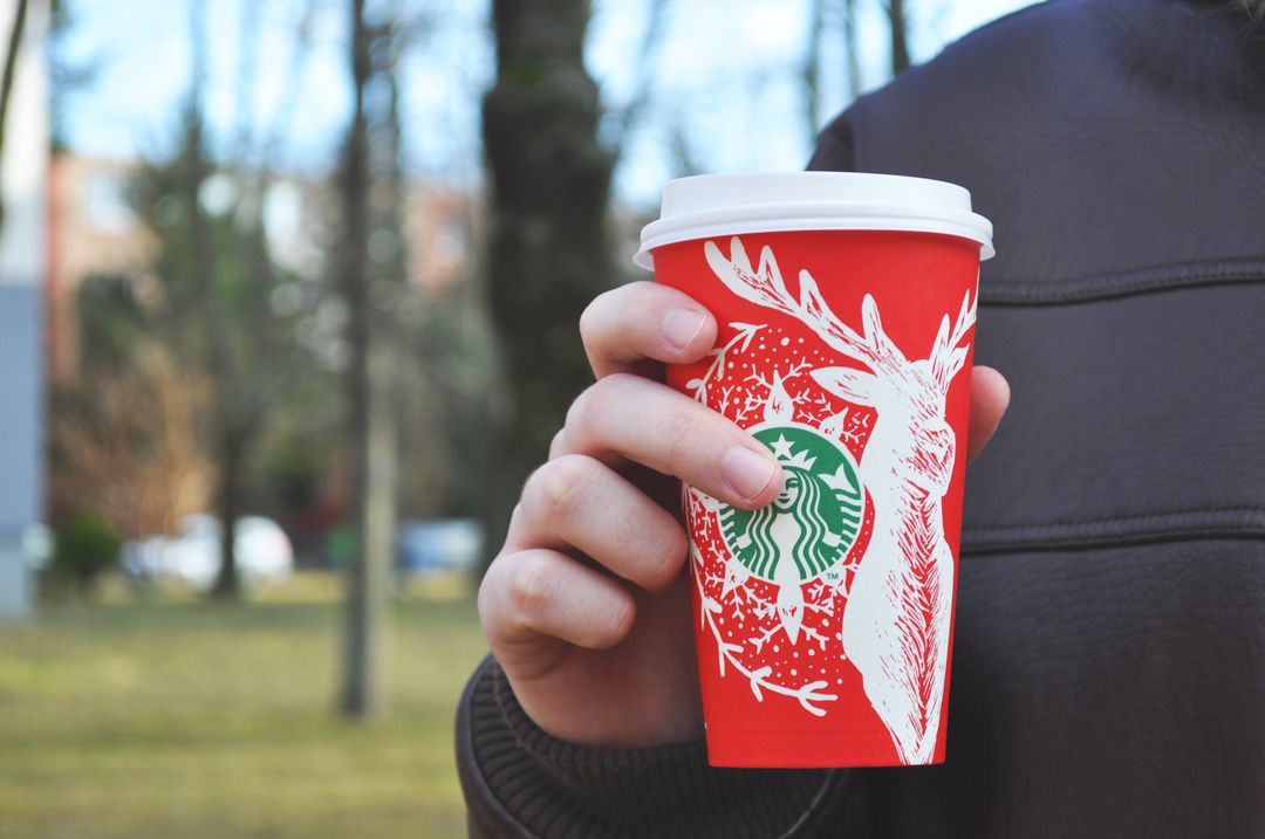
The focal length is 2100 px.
If you stretched a string from the lid rim seen at (812, 226) straight to the white plastic lid seen at (809, 207), how long would it be?
0.5 centimetres

How long is the white plastic lid seen at (809, 207) from one end to the other?
Options: 8.8 centimetres | 4.4 centimetres | 2.2 centimetres | 1.1 centimetres
8.8 centimetres

Between the two, the red paper cup seen at (839, 446) and the lid rim seen at (812, 226), which is the larger?
Options: the red paper cup | the lid rim
the red paper cup

